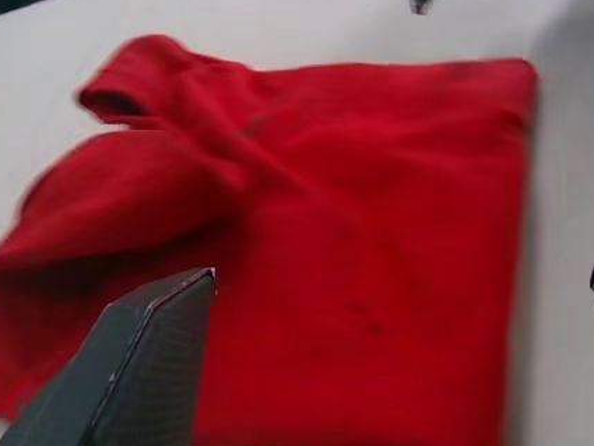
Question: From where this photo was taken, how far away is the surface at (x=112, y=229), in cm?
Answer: I'd say 20.7 cm.

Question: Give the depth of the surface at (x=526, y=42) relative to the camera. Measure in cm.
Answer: 26.7 cm, roughly.

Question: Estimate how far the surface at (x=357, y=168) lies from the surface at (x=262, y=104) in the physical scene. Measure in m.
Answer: About 0.092 m apart.

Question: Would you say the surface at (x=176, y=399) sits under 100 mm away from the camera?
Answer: yes

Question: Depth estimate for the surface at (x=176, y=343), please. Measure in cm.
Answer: The depth is 8.0 cm.

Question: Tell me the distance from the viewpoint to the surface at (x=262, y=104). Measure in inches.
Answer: 11.4 in.

